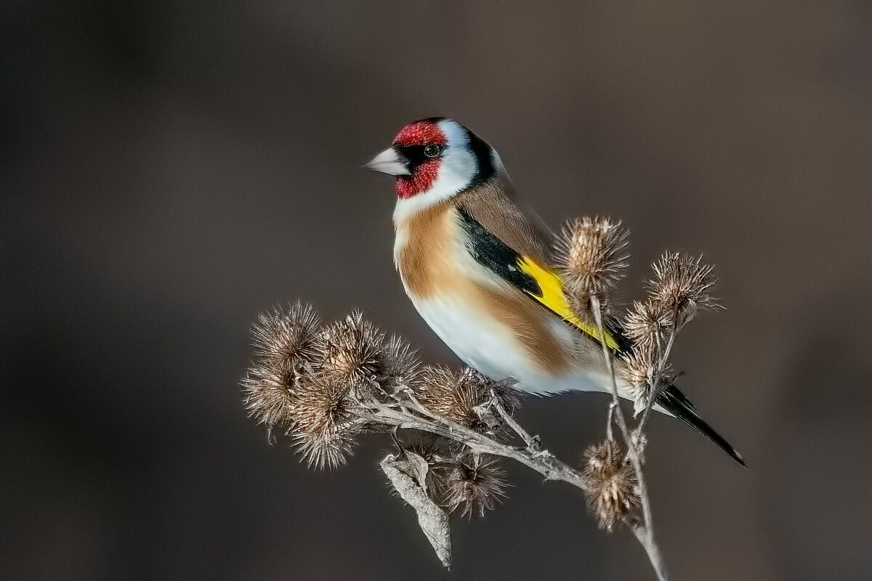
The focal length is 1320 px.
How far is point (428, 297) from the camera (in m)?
0.352
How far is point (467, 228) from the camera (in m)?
0.349
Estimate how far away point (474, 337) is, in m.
0.348
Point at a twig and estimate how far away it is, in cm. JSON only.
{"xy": [472, 440], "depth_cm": 30.6}
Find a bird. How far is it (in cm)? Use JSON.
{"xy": [493, 271], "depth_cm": 34.8}
